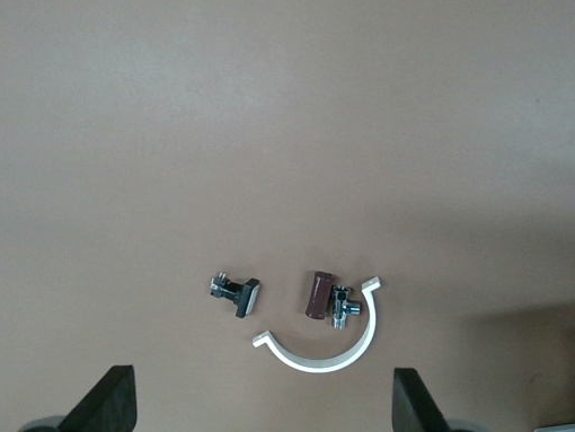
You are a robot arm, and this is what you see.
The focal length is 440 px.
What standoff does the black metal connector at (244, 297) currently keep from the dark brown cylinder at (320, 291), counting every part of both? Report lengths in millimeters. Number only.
70
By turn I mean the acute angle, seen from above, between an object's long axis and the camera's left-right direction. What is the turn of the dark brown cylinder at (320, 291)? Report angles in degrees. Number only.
75
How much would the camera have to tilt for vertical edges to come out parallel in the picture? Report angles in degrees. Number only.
79
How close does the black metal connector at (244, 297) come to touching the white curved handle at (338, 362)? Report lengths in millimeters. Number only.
39
